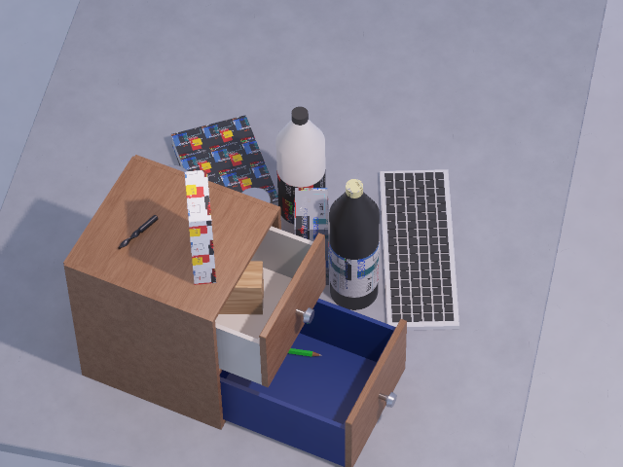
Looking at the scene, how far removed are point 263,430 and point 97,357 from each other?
1.040 feet

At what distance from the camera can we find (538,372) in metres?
5.23

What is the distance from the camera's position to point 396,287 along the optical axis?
427.4 centimetres

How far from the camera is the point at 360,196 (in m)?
4.05

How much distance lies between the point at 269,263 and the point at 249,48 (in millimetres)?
697

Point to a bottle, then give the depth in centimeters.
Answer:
(353,248), 411.3 centimeters

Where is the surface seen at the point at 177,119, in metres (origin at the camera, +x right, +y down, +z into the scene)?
(-0.258, -0.221, 4.538)

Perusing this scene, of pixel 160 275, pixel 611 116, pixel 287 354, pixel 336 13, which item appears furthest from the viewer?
pixel 611 116

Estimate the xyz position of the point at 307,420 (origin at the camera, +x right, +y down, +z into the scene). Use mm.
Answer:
(-7, 318, 3991)

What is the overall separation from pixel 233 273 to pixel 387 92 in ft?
2.62

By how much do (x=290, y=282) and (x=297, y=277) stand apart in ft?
0.05

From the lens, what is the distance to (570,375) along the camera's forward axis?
5.22 meters

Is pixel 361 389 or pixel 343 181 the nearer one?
pixel 361 389

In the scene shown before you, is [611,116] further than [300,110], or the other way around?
[611,116]

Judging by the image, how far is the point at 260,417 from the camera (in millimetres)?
4054

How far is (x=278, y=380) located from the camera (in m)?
4.16

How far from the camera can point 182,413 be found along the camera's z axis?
13.555ft

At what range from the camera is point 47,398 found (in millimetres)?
4158
